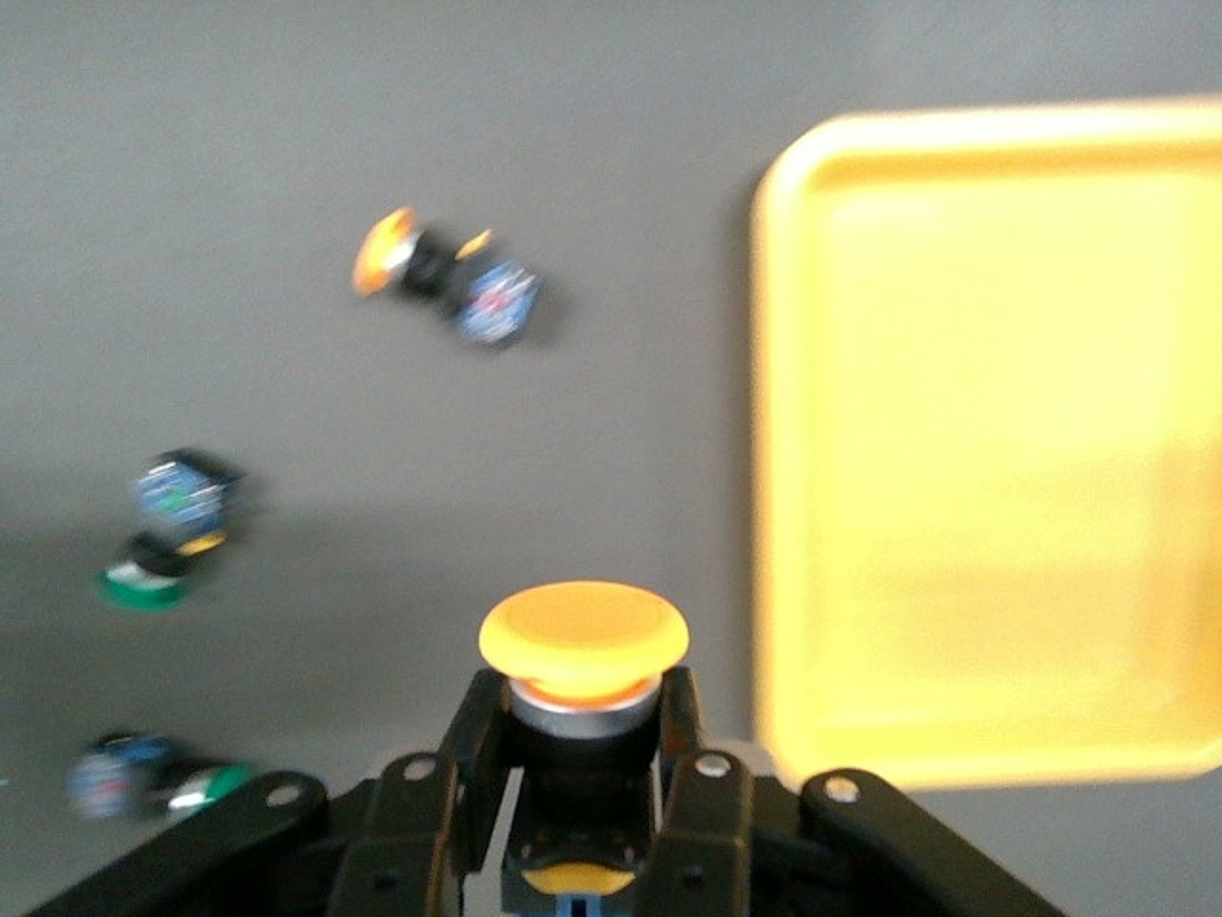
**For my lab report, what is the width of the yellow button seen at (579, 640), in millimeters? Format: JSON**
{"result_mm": 40}

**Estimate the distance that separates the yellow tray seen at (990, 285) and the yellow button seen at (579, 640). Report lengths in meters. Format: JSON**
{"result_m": 0.319}

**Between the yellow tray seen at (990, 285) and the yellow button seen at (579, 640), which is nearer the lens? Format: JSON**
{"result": "yellow button"}

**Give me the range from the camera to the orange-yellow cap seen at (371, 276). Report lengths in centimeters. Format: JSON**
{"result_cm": 34.3}

